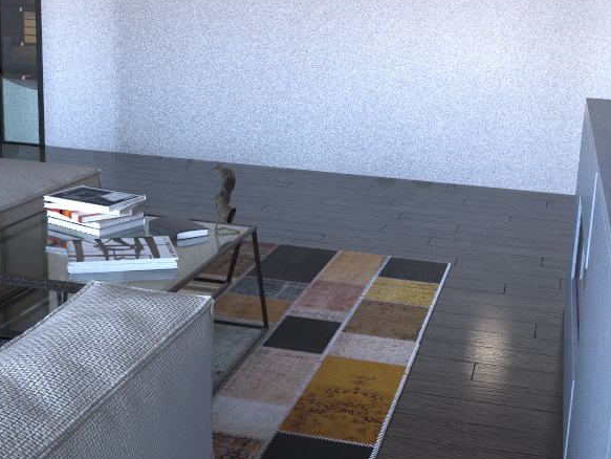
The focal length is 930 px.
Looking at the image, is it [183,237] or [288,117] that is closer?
[183,237]

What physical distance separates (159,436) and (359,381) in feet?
4.88

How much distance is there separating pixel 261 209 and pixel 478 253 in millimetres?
1267

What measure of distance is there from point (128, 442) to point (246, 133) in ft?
15.8

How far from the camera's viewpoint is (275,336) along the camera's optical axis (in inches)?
129

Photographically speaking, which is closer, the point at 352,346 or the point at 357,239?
the point at 352,346

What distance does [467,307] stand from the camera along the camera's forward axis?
144 inches

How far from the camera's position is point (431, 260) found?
168 inches

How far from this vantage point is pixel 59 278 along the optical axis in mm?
2585

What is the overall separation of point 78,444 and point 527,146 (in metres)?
4.76

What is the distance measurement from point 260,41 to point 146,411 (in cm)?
472

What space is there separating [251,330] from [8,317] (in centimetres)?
85

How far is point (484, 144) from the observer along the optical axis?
575 cm

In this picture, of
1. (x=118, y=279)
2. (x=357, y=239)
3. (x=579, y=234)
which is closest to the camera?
(x=118, y=279)

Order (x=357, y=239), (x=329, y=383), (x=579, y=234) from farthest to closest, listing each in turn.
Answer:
(x=357, y=239) > (x=579, y=234) > (x=329, y=383)

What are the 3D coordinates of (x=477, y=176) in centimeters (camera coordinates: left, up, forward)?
(-108, 33, 581)

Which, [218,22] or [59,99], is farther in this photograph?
[59,99]

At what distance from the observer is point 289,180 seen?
18.9 ft

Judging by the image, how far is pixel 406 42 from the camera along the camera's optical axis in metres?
5.72

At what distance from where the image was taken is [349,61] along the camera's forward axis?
584 centimetres

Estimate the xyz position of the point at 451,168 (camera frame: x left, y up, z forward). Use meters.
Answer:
(-0.92, 0.39, 5.84)

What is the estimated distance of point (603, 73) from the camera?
5.45 m

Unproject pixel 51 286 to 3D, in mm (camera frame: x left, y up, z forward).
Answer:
(698, -156, 2587)
